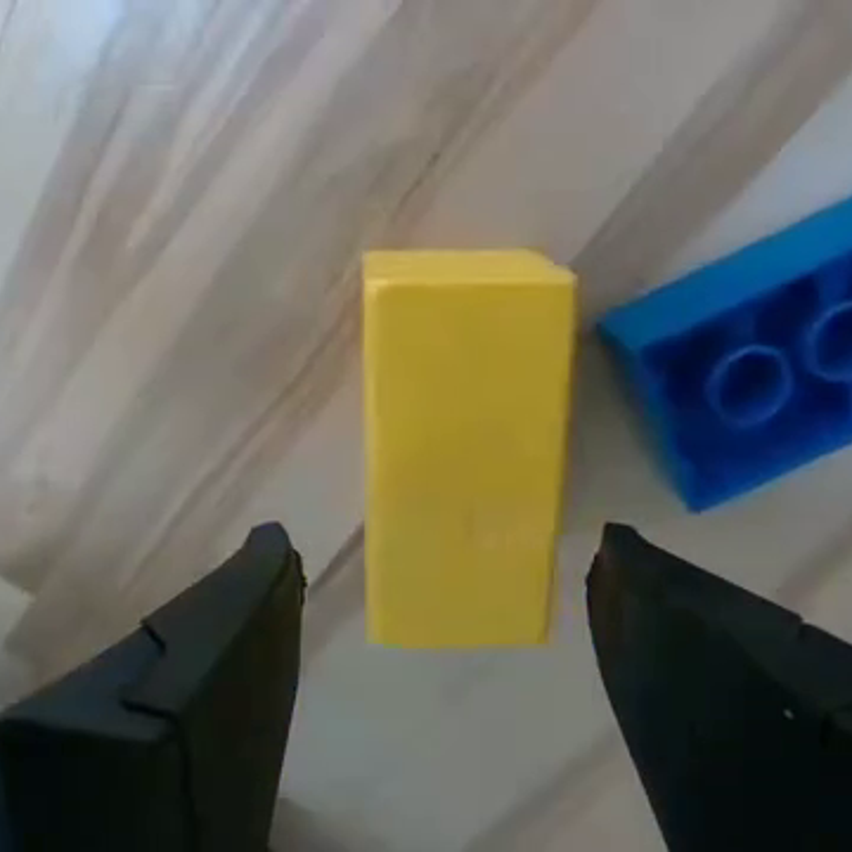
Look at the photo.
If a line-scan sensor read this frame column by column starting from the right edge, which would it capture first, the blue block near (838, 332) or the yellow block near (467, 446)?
the blue block
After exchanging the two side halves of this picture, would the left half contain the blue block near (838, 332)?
yes
